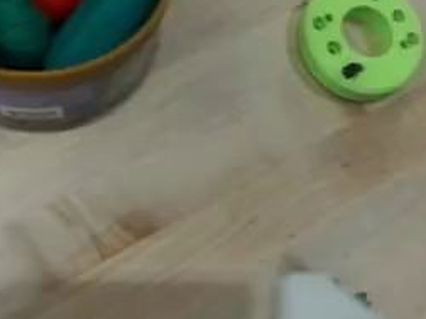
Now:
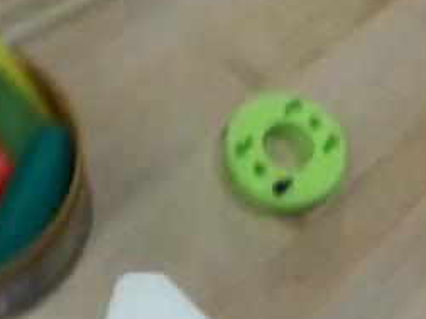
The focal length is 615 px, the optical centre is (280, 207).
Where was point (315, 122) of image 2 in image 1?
[398, 15]
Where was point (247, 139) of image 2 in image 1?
[327, 15]
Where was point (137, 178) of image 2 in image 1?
[208, 26]
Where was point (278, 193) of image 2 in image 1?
[346, 75]
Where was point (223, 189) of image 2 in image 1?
[290, 59]
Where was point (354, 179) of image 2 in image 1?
[420, 83]
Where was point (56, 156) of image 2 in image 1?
out of view
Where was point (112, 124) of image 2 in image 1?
out of view
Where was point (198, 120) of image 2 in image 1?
out of view
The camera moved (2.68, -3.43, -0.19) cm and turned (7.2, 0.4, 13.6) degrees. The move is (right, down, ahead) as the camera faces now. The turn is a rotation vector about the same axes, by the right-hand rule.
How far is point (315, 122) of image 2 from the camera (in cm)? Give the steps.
Match in image 1: (398, 15)
Lens distortion: small
With the camera's turn undone = (398, 15) rotated by (-7.2, -0.4, -13.6) degrees = (352, 76)
Disparity in y = 76 - 122 = -46 px
Pixels from centre = 76 - 207 = -131 px
Depth = (focal length * move down - pixels from centre * move ahead) / disparity = (615 * (-3.43) - (-131) * (-0.19)) / (-46) = (-2109.45 - 24.89) / (-46) = -2134.34 / (-46) = 46.4 cm
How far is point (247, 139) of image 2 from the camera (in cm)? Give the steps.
Match in image 1: (327, 15)
Lens distortion: small
With the camera's turn undone = (327, 15) rotated by (-7.2, -0.4, -13.6) degrees = (285, 91)
Disparity in y = 91 - 139 = -48 px
Pixels from centre = 91 - 207 = -116 px
Depth = (focal length * move down - pixels from centre * move ahead) / disparity = (615 * (-3.43) - (-116) * (-0.19)) / (-48) = (-2109.45 - 22.04) / (-48) = -2131.49 / (-48) = 44.4 cm
